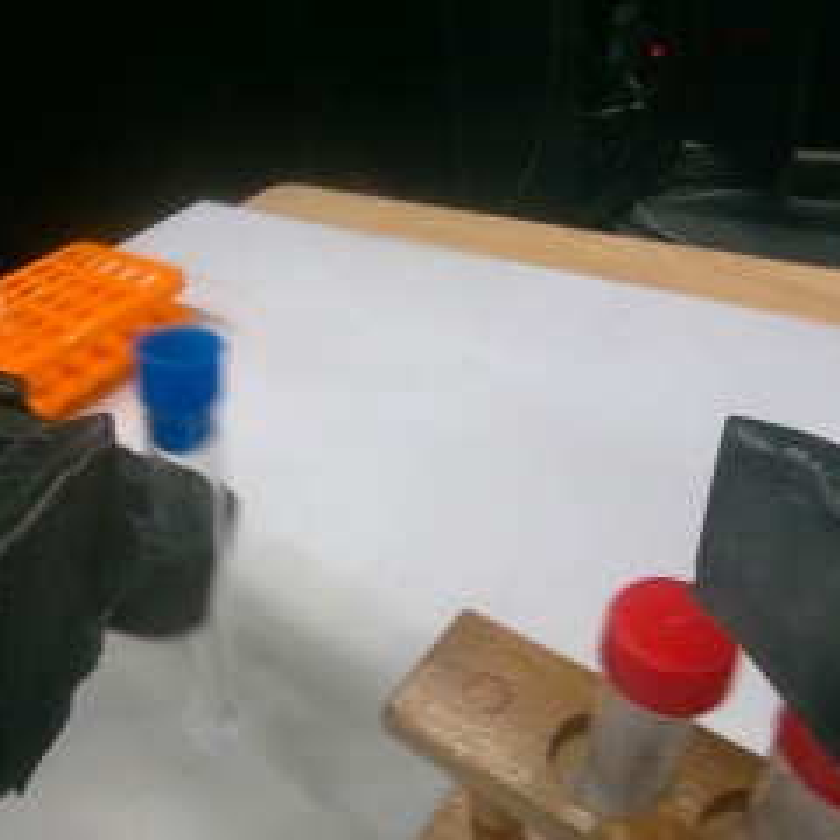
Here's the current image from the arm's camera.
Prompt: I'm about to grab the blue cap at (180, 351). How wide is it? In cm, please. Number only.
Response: 1.3

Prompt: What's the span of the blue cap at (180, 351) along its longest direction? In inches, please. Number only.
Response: 0.9

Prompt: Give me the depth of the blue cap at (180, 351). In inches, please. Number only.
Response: 5.3

